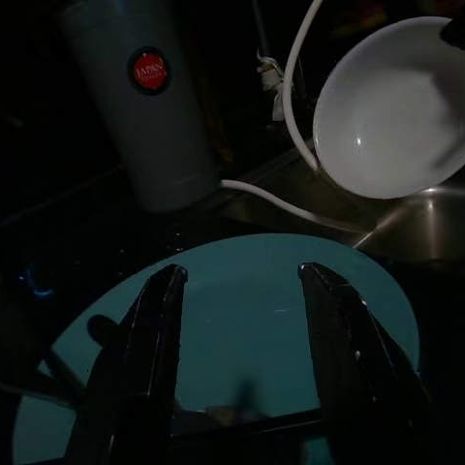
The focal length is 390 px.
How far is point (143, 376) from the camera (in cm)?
7.0
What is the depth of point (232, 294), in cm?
26.9
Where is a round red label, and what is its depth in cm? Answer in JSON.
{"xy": [150, 75], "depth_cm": 41.1}
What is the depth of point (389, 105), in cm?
34.9
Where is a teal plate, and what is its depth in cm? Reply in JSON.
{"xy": [245, 338], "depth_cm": 22.4}
